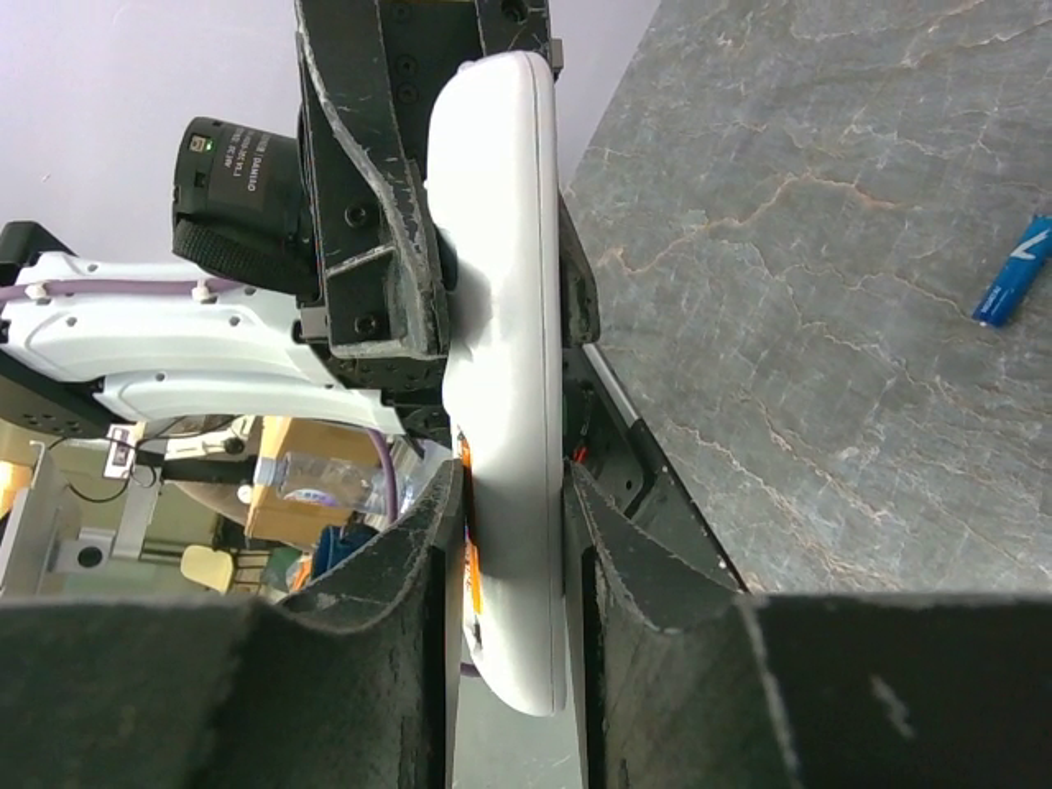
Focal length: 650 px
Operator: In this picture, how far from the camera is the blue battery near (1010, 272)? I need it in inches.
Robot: 9.5
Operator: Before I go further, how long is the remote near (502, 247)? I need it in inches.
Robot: 5.3
